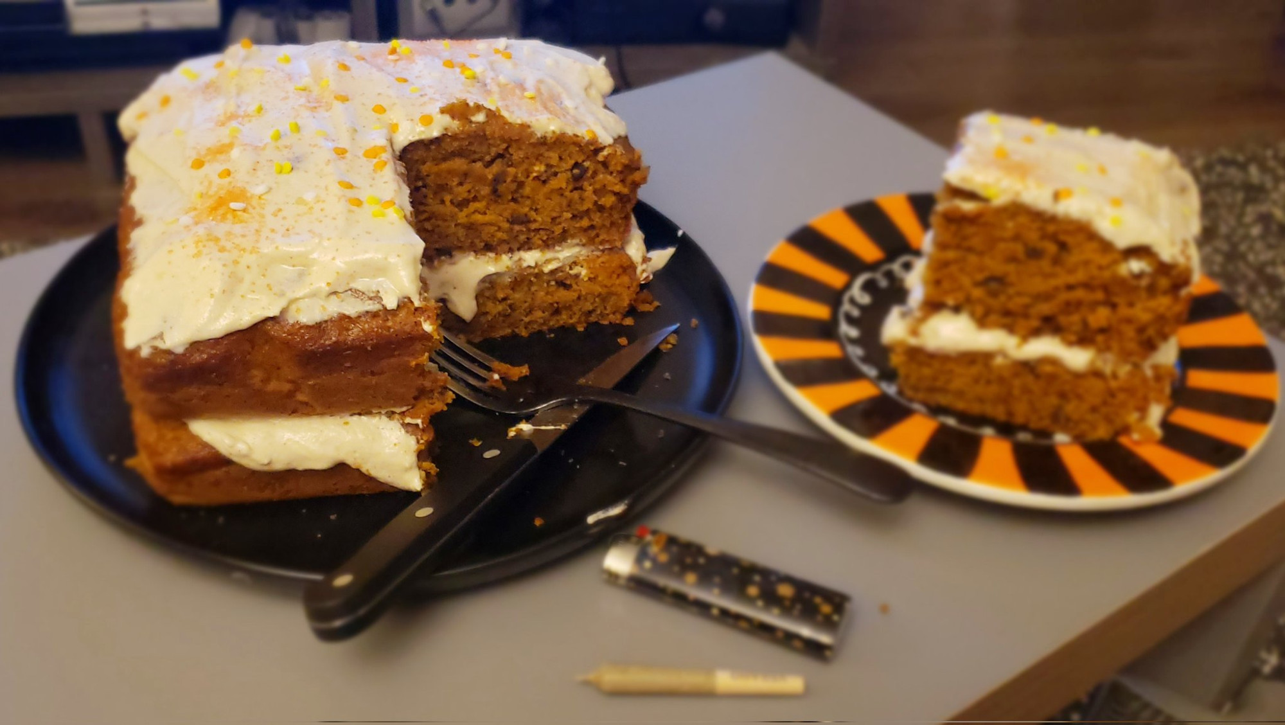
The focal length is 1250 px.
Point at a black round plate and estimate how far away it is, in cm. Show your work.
Pixel: (339, 523)
Edges: (31, 441), (725, 405)
Apparent span = √((725 − 31)² + (441 − 405)²) = 695 px
Physical span ≈ 26.1 cm
Distance from the camera = focal length × physical span ÷ apparent span = 1250 × 26.1 ÷ 695 = 46.9 cm
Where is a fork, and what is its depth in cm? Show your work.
Pixel: (732, 430)
Edges: (432, 357), (913, 481)
Apparent span = √((913 − 432)² + (481 − 357)²) = 497 px
Physical span ≈ 17.5 cm
Distance from the camera = focal length × physical span ÷ apparent span = 1250 × 17.5 ÷ 497 = 44.0 cm
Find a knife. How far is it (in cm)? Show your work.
Pixel: (447, 513)
Edges: (311, 626), (676, 325)
Apparent span = √((676 − 311)² + (626 − 325)²) = 473 px
Physical span ≈ 15.4 cm
Distance from the camera = focal length × physical span ÷ apparent span = 1250 × 15.4 ÷ 473 = 40.7 cm
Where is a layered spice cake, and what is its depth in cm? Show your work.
Pixel: (352, 248)
Edges: (124, 391), (610, 86)
Apparent span = √((610 − 124)² + (391 − 86)²) = 574 px
Physical span ≈ 21.7 cm
Distance from the camera = focal length × physical span ÷ apparent span = 1250 × 21.7 ÷ 574 = 47.3 cm
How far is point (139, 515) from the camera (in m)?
0.43
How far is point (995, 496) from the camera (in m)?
0.45
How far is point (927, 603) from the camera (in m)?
0.44
